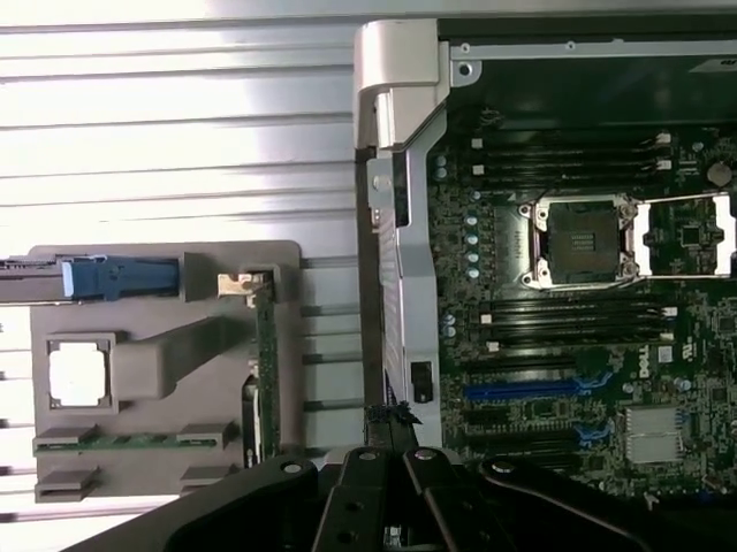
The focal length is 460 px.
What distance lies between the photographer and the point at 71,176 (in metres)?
0.37

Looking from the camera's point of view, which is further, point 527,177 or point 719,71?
point 527,177

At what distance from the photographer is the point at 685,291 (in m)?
0.37

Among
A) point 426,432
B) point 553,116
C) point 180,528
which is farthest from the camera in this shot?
point 553,116

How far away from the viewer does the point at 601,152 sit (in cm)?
35.9

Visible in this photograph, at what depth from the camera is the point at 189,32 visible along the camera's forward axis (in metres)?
0.37

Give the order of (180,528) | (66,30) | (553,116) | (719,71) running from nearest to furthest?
1. (180,528)
2. (719,71)
3. (553,116)
4. (66,30)

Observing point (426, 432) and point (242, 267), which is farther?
point (242, 267)

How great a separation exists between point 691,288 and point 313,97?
1.141ft

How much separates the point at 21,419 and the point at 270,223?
0.27 metres

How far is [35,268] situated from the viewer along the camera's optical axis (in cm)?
21.8

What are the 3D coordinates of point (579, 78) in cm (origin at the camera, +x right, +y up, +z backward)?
(11.8, 11.2, -24.9)

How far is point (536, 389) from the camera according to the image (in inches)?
14.31

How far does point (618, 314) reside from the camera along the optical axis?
36.4 centimetres

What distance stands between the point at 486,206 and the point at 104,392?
336 millimetres

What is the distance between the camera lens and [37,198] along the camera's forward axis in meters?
0.37

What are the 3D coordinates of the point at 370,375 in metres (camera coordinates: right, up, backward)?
(0.002, -0.076, -0.365)

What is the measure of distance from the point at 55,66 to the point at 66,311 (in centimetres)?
20.2

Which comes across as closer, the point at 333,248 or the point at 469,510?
the point at 469,510

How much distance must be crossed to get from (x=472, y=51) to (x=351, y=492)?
19.8 centimetres

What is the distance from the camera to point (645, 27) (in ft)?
0.69

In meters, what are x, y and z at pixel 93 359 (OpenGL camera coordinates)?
(-0.215, -0.061, -0.352)

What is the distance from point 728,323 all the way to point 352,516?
418 mm
